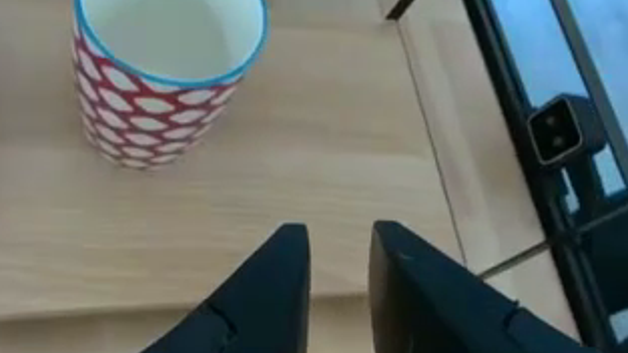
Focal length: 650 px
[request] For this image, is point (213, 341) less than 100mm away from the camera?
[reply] yes
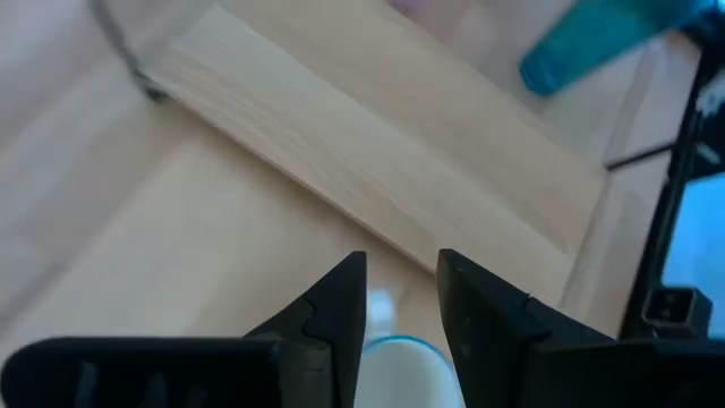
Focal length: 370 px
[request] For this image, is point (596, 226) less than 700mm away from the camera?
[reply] yes
